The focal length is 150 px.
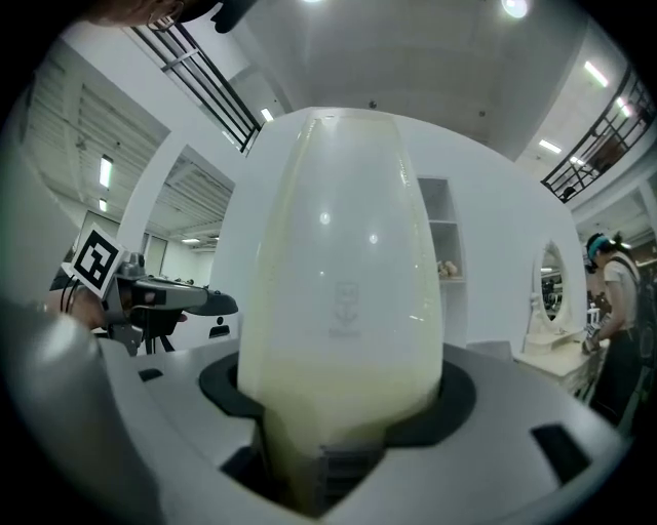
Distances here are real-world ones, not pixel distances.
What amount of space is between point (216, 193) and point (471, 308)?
3403mm

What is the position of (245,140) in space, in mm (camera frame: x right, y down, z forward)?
(-1360, -1891, 1950)

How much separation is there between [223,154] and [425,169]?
7.326 ft

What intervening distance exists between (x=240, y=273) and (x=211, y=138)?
1641 millimetres

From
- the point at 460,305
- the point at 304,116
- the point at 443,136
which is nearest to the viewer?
the point at 460,305

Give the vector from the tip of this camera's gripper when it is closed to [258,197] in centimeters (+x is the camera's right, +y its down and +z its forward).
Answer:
(-77.6, -71.5, 141.7)

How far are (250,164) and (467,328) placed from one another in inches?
104.76

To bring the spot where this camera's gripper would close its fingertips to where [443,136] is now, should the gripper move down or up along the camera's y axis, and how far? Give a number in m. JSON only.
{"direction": "up", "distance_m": 1.234}

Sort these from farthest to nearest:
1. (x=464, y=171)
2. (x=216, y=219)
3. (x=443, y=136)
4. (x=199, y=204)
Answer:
(x=216, y=219) > (x=199, y=204) > (x=443, y=136) > (x=464, y=171)

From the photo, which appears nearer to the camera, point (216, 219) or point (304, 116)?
point (304, 116)

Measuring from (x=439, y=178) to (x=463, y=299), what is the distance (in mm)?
702

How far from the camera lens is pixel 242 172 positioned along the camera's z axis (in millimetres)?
1780

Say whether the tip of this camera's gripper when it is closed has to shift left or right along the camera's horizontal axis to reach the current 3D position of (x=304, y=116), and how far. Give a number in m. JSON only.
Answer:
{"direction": "left", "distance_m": 0.379}

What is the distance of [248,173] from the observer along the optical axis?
67.65 inches

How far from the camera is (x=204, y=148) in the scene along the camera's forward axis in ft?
4.021

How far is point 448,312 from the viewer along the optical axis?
2.501 ft

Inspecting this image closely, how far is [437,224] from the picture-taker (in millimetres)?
721

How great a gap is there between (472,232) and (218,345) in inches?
68.29

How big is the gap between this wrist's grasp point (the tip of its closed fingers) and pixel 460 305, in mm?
885

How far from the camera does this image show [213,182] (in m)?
1.854

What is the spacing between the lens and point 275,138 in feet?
5.880

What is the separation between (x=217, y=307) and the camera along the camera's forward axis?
84.2 centimetres

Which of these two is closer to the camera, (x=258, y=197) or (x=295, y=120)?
(x=258, y=197)

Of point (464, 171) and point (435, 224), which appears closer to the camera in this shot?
point (435, 224)

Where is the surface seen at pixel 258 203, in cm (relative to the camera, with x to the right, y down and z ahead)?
(-76.2, -58.0, 149.5)

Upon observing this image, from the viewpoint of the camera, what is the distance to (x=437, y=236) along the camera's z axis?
2.740ft

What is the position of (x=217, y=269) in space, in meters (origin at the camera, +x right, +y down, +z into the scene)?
(-1.213, 0.114, 1.440)
